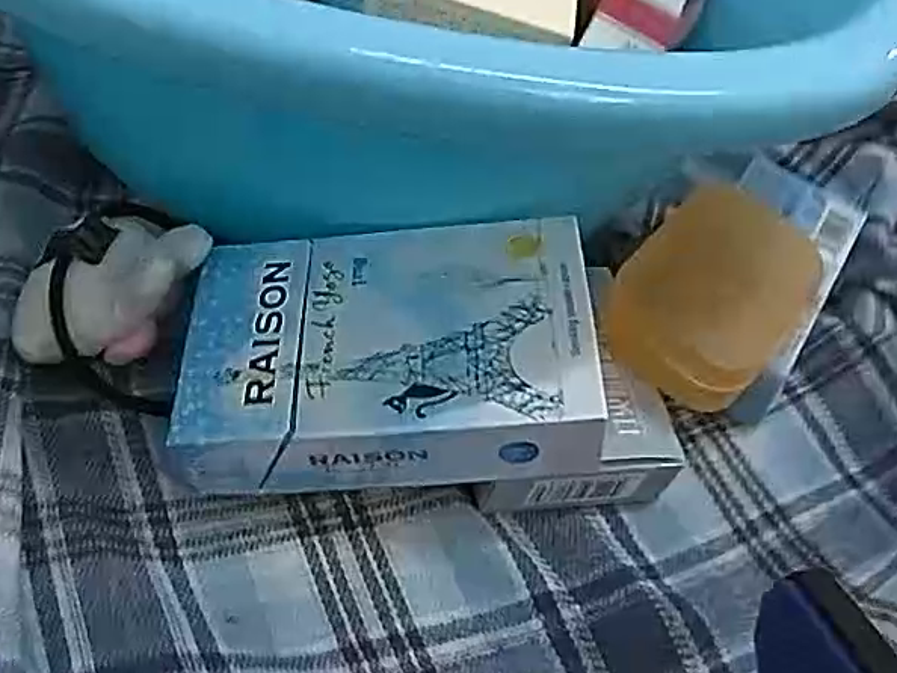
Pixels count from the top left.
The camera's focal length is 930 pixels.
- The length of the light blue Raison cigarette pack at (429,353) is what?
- 8.7 centimetres
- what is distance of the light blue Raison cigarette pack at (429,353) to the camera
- 18.9 centimetres
